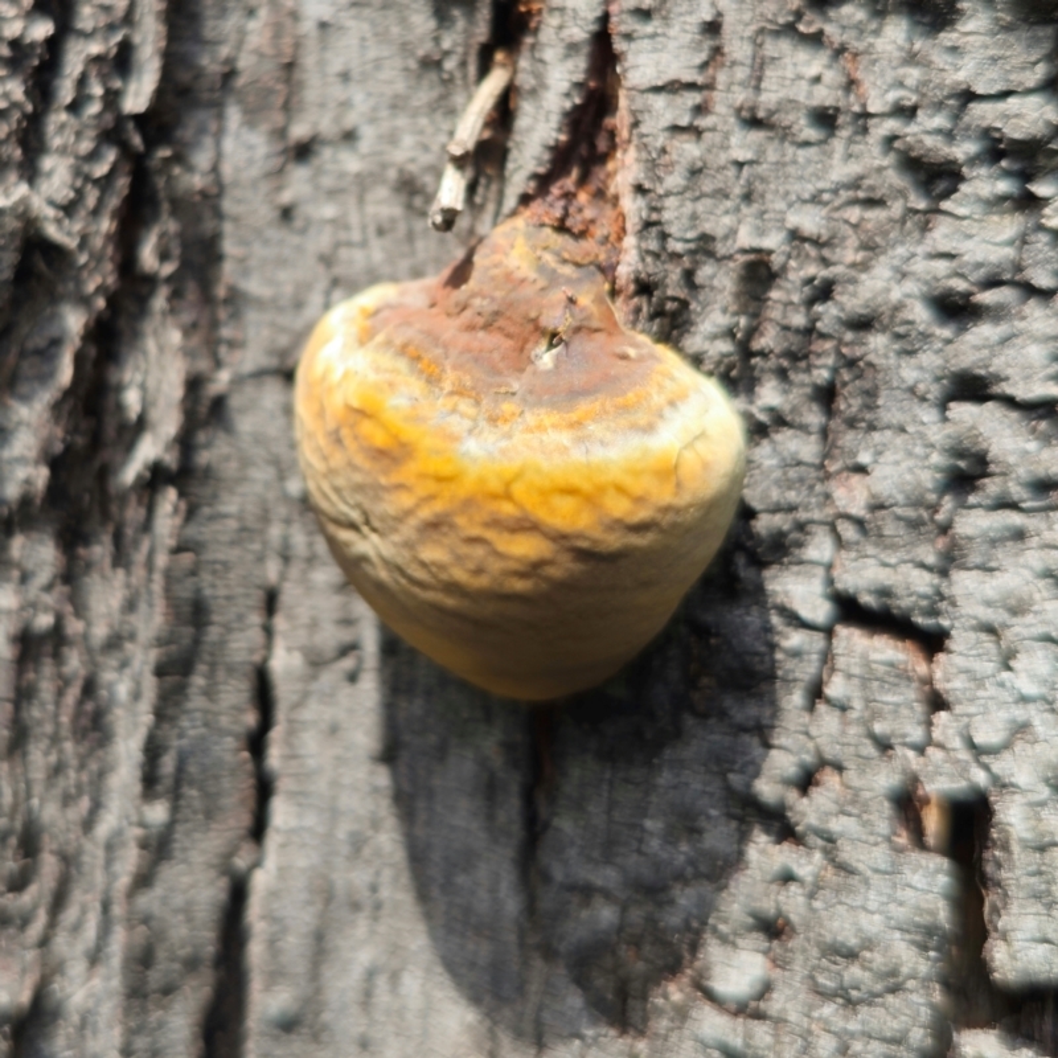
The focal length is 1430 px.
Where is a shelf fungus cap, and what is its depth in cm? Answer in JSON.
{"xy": [513, 464], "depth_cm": 24.7}
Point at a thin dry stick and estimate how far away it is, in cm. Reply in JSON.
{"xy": [468, 142], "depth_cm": 28.5}
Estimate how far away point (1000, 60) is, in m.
0.25
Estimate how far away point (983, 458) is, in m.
0.26
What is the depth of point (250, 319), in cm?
32.2
